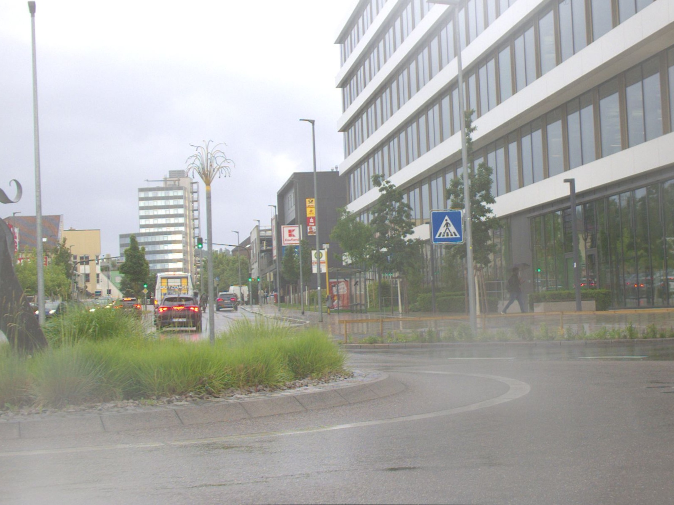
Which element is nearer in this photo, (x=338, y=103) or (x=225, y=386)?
(x=225, y=386)

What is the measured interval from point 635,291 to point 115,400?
1778 inches

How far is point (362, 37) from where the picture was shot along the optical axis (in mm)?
34370

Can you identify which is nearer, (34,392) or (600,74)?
(34,392)

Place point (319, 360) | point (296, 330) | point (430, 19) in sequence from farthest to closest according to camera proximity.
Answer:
point (430, 19)
point (296, 330)
point (319, 360)

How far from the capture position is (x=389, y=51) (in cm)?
3391

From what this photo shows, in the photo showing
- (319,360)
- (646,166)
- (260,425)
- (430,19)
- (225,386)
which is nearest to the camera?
(260,425)

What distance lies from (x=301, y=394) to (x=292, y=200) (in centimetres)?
1900

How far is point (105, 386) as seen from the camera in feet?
48.1

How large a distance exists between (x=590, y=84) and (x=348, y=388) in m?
45.4

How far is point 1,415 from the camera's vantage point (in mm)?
14026

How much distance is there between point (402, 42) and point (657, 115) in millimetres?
23238

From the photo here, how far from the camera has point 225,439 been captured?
13039 millimetres

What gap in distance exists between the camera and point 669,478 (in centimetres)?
960

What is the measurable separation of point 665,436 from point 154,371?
18.3 feet

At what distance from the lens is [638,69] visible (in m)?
56.1

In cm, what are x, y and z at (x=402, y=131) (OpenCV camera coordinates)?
(156, -287, 3428)

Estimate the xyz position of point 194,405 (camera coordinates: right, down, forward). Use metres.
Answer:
(-1.45, 1.55, 14.73)

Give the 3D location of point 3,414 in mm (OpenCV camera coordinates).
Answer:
(-3315, 1598, 14368)

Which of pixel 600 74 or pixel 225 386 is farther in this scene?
pixel 600 74

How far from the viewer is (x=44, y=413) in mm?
14079

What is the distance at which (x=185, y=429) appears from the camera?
13810 mm

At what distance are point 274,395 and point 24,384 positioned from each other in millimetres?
2609
